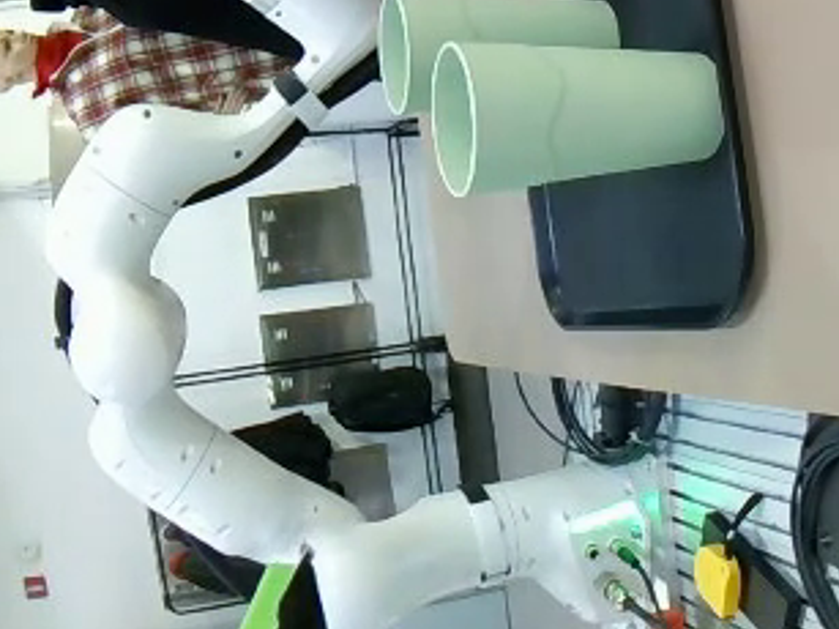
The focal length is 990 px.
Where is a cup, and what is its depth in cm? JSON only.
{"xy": [523, 118], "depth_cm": 51.3}
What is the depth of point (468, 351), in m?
1.153
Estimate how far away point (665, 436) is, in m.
1.035
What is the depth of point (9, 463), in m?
3.887
